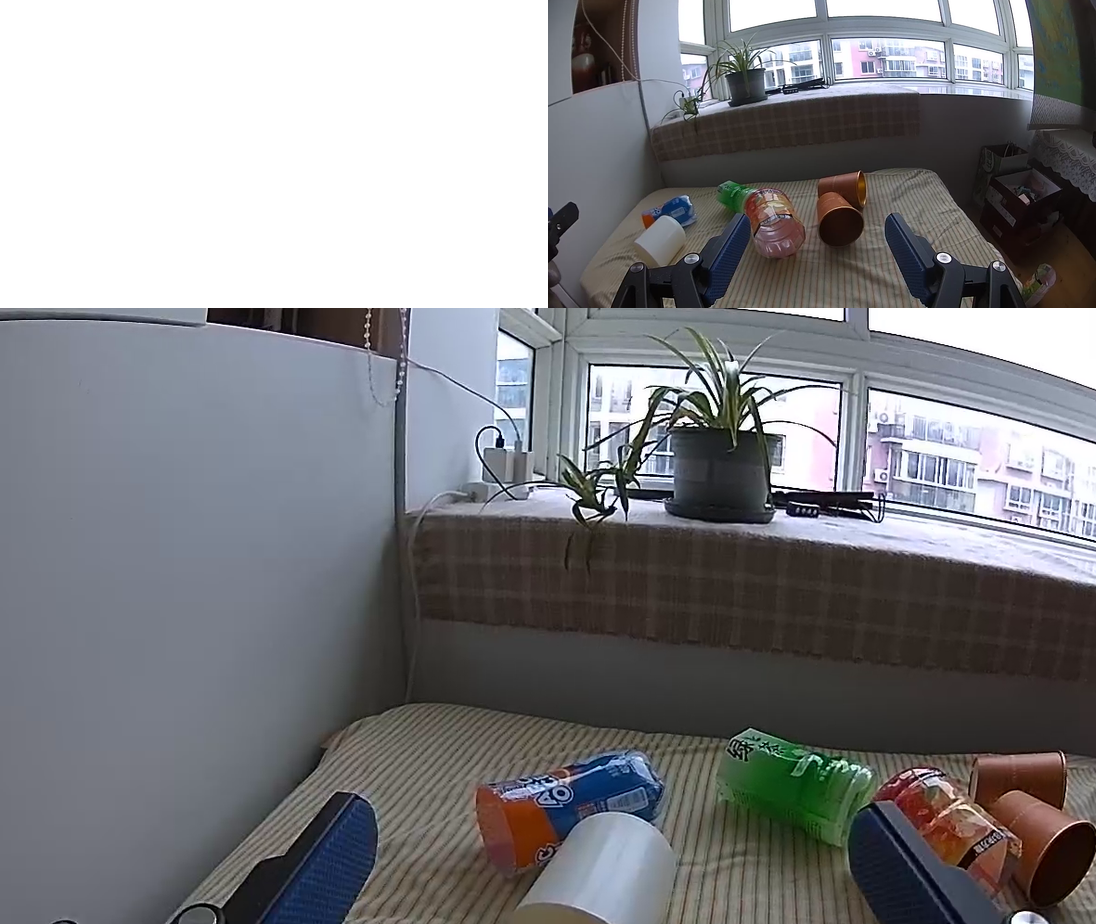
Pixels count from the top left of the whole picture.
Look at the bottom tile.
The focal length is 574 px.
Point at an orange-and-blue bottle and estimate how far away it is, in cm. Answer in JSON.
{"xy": [564, 801], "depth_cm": 35.7}
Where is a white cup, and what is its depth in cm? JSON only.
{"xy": [597, 915], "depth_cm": 25.0}
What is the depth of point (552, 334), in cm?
116.3
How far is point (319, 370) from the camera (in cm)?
47.6
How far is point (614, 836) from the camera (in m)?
0.311
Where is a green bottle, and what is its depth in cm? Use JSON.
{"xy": [796, 782], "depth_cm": 39.6}
